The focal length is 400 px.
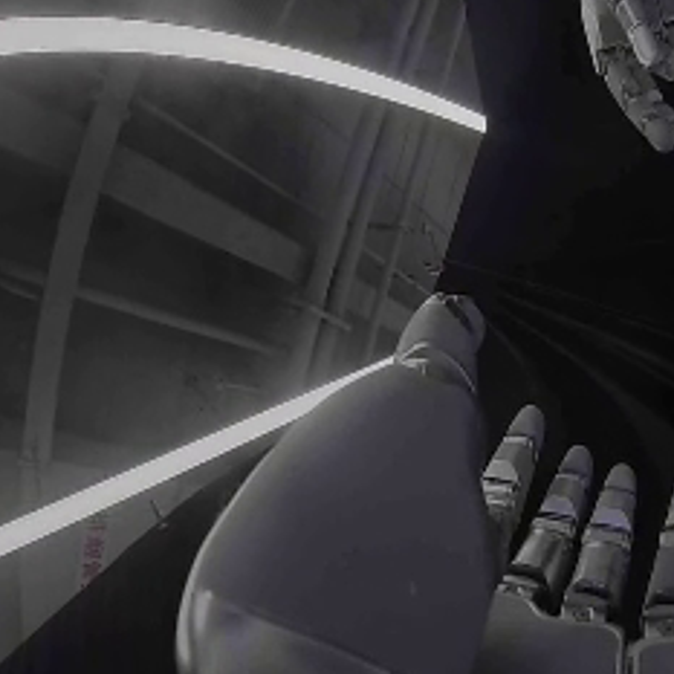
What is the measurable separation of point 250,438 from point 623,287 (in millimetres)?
1451

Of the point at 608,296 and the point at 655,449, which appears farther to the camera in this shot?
the point at 608,296

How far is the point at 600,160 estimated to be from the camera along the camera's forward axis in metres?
1.086

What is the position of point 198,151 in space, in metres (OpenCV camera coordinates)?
(-0.819, -0.840, 2.166)

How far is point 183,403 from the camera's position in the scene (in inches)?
96.05

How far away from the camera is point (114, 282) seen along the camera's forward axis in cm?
200.7

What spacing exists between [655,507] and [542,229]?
897 millimetres

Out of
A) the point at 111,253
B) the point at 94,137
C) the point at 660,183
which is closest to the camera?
the point at 660,183

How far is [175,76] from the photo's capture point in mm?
1963

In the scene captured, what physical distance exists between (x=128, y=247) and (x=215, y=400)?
95.3 centimetres

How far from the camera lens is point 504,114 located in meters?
1.436

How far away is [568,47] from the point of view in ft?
3.374

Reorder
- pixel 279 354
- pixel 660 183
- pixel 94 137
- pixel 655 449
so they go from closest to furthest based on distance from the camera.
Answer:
pixel 655 449, pixel 660 183, pixel 94 137, pixel 279 354

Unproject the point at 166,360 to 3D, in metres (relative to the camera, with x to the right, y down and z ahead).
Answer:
(-1.032, 0.105, 2.319)

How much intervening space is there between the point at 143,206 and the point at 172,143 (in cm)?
38.9

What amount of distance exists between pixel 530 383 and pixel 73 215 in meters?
1.856

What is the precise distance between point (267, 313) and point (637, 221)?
2.203 metres

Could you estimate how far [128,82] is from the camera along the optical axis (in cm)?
156.6

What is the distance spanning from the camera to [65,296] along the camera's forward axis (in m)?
1.602

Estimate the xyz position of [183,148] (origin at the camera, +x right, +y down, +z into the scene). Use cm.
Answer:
(-88.4, -83.5, 210.4)

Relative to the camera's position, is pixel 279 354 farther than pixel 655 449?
Yes

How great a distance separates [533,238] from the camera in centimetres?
127.3

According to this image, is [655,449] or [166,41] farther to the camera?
[166,41]
